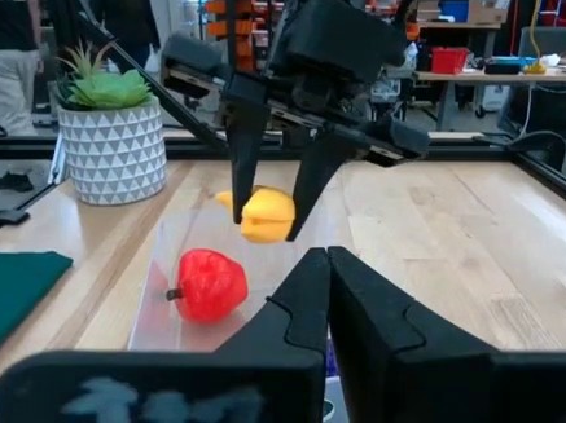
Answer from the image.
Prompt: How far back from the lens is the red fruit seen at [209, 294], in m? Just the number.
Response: 0.326

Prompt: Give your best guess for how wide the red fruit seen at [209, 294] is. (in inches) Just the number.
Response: 2.2

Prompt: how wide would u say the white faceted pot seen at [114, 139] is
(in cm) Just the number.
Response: 12.6

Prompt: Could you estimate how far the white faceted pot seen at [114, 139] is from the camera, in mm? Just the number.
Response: 530

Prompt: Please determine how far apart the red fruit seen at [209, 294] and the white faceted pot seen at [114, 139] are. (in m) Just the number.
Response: 0.296

